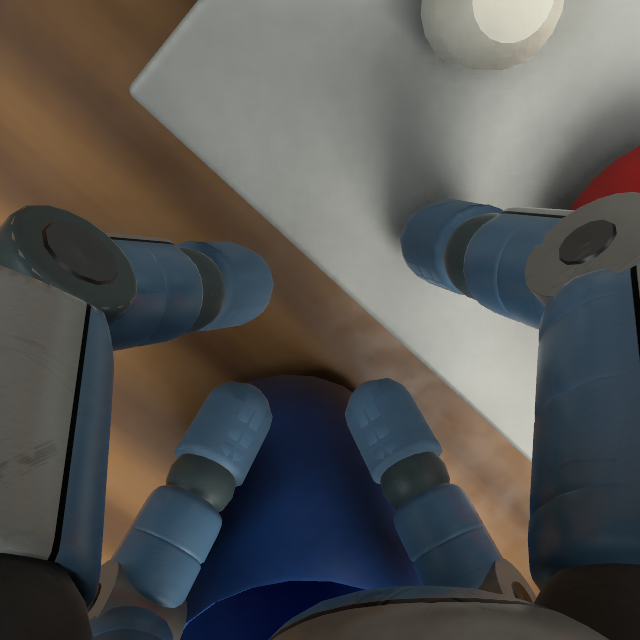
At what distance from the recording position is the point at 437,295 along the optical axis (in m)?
0.158

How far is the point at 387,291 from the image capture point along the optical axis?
15.6cm

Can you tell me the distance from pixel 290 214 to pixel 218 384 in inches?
4.21

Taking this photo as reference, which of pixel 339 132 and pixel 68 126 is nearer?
pixel 339 132

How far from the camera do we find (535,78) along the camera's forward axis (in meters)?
0.134

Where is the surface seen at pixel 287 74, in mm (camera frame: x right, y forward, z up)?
(-8, 129, 58)

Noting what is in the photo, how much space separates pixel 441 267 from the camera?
0.401ft

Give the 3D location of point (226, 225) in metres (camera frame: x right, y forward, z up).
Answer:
(-0.034, 0.200, 0.035)

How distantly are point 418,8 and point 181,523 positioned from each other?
13.6 cm

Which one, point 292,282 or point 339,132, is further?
point 292,282

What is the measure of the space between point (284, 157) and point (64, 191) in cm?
9.6

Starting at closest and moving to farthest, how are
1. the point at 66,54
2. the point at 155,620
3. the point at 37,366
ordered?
the point at 37,366, the point at 155,620, the point at 66,54

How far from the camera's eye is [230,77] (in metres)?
0.129

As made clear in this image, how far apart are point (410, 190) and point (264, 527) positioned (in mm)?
99

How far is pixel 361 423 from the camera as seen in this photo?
0.156 metres

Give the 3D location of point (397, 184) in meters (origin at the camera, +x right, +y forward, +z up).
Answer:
(0.020, 0.143, 0.036)

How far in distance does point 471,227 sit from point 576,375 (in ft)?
0.182

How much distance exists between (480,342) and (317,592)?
12.9 cm

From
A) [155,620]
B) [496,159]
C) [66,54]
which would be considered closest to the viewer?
[155,620]

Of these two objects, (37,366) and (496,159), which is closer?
(37,366)

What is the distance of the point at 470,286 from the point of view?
10.9cm

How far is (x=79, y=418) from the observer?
0.208ft

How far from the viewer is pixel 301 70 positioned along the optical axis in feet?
0.424
